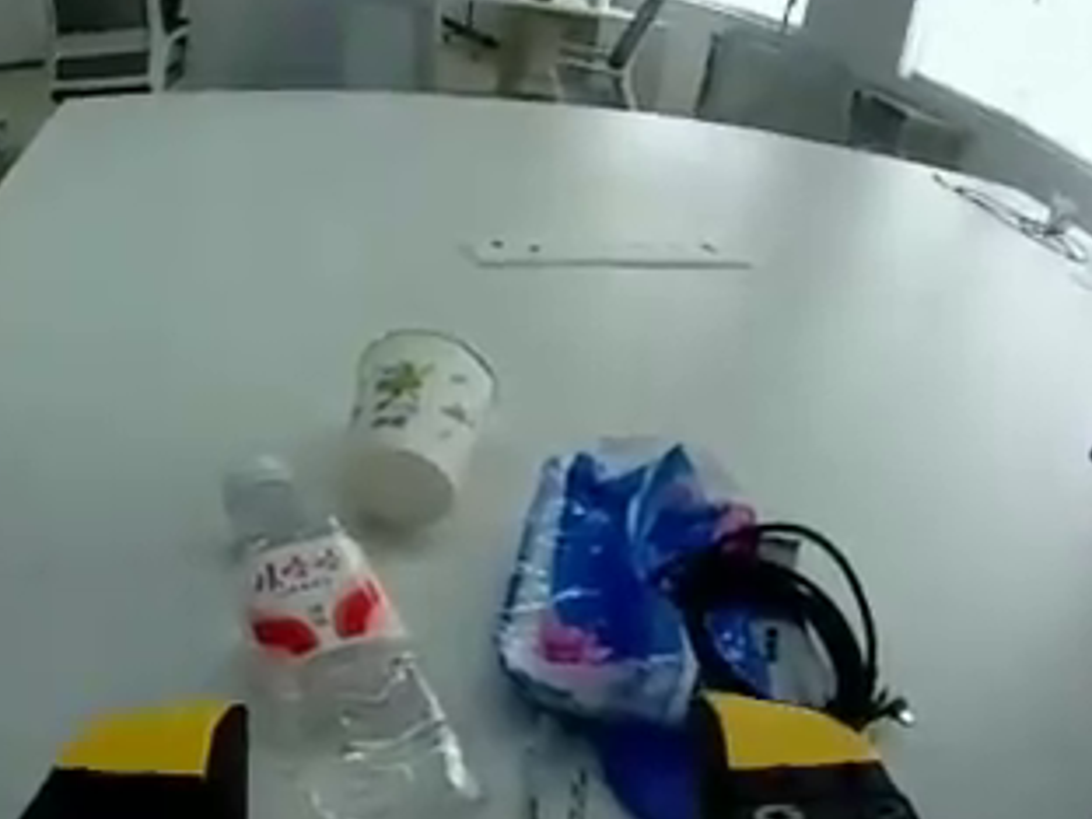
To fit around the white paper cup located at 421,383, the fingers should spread 6 cm.
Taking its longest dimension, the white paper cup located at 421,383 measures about 10 cm.
